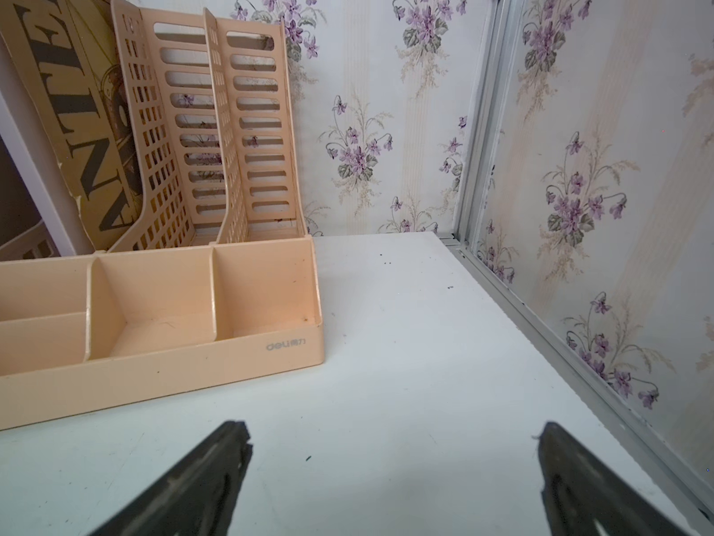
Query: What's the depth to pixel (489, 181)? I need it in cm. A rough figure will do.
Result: About 53 centimeters from the camera.
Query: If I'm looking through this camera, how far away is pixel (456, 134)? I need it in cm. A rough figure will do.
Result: About 54 centimeters.
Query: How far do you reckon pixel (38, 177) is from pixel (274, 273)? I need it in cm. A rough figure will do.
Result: The distance is about 17 centimeters.
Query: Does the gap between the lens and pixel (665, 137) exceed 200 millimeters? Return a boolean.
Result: True
